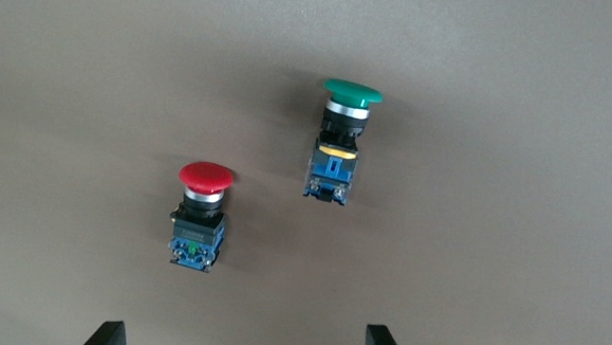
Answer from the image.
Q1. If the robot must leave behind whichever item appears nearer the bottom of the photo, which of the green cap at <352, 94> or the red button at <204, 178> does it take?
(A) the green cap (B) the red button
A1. A

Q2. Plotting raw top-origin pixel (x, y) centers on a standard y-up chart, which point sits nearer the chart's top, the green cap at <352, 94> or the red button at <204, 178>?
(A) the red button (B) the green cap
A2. A

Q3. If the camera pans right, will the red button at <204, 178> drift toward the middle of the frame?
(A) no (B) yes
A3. A

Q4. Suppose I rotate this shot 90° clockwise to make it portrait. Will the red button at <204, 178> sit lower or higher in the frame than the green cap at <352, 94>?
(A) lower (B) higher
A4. B

